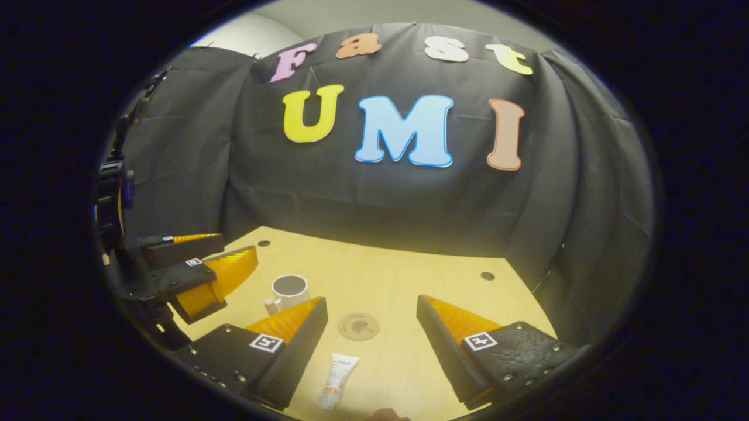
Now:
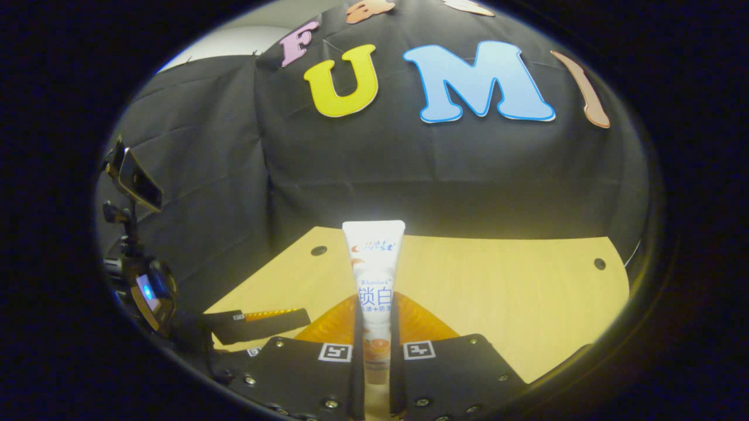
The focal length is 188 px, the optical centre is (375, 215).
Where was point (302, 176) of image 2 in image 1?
[257, 183]
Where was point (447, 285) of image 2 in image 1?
[350, 272]
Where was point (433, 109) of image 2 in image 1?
[365, 151]
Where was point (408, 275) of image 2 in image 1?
[323, 264]
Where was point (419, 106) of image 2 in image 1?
[357, 147]
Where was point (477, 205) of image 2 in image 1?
[382, 223]
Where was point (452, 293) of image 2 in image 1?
[352, 278]
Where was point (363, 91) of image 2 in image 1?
[321, 126]
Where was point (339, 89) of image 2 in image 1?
[305, 119]
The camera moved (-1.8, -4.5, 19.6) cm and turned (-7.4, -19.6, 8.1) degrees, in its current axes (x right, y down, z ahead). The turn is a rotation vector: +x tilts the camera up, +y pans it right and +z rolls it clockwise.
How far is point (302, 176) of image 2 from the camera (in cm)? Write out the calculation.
In image 1: (257, 183)
Lens distortion: too large to triangulate
Depth by eye ≈ 72.5 cm
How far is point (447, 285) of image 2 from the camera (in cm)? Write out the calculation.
In image 1: (350, 272)
Lens distortion: too large to triangulate
Depth by eye ≈ 34.5 cm
